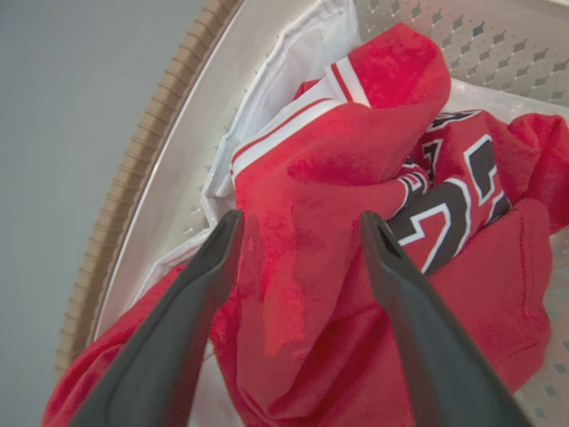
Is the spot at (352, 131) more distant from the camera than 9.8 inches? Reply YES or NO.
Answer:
NO
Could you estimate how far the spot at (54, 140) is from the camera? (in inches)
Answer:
It's roughly 12.0 inches from the lens.
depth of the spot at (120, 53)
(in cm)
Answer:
Approximately 30.3 centimetres.
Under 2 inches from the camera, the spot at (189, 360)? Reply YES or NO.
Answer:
NO
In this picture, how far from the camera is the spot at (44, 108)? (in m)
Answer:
Estimated at 0.311 metres.
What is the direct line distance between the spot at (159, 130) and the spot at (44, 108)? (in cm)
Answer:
The distance is about 28.7 centimetres.
